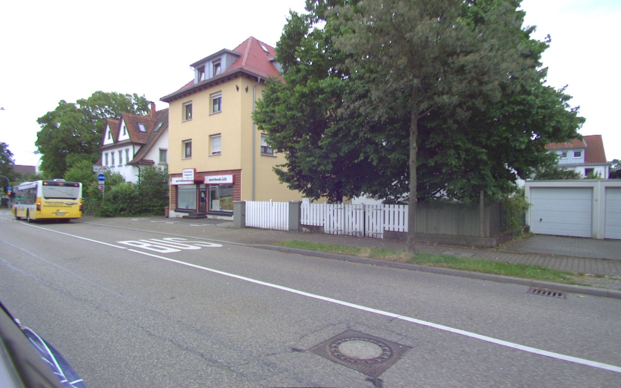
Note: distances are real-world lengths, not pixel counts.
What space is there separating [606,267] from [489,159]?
3657 millimetres

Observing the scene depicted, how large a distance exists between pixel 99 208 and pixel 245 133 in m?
17.4

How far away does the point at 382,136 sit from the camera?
9.12 m

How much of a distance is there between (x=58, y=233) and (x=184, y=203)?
10101 millimetres

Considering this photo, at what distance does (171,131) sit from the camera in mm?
25813

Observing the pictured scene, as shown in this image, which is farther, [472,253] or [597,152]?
[597,152]

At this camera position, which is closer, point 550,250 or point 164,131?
point 550,250

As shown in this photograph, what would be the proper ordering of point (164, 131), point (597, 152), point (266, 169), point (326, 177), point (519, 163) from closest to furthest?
point (519, 163)
point (326, 177)
point (266, 169)
point (164, 131)
point (597, 152)

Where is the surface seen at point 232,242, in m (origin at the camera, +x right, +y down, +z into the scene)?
(-2.64, 1.71, 11.57)

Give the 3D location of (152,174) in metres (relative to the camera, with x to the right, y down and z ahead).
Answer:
(-13.68, -1.62, 28.86)

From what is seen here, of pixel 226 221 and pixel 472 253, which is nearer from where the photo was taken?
pixel 472 253

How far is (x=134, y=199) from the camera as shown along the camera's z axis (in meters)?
28.6

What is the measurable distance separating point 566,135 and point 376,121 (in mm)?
5113

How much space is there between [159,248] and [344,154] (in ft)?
23.0

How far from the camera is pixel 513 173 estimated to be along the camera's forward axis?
10.9m

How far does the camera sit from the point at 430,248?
879cm

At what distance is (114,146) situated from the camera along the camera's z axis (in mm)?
32989

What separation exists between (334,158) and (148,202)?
81.0ft

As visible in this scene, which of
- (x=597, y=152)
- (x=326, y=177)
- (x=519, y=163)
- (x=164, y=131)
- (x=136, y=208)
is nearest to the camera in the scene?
(x=519, y=163)

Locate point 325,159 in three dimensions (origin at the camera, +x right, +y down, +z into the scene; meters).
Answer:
(0.63, -1.02, 10.33)

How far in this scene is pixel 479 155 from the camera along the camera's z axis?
8.56 metres

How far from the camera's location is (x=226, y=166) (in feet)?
68.9

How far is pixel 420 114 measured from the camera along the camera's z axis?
25.0ft
